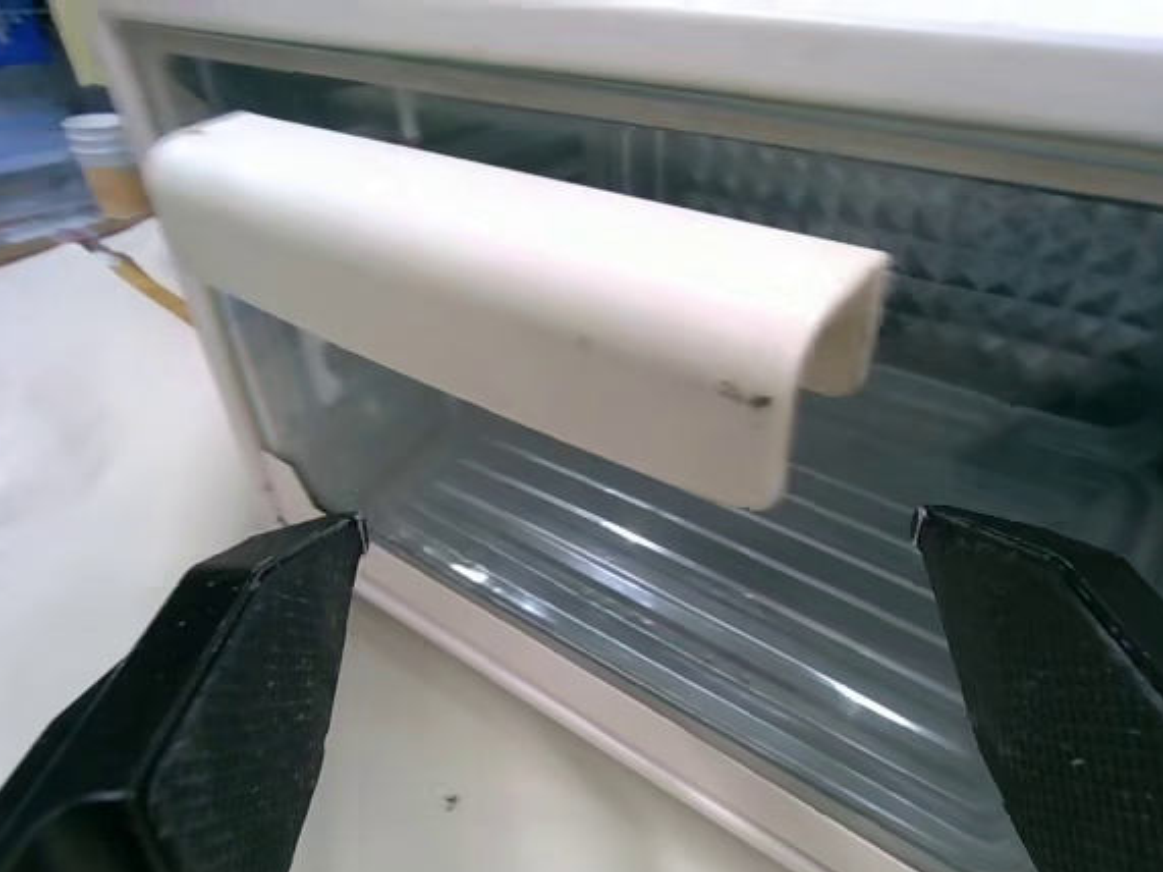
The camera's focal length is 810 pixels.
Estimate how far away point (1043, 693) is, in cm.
7.5
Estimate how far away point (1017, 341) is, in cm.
29.6
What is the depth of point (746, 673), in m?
0.23
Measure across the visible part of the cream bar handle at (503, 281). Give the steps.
Actual size ≈ 3.7 cm
Endpoints: (477, 404), (527, 176)
Size in the image = sqrt((527 - 477)^2 + (404 - 176)^2) = 233 px
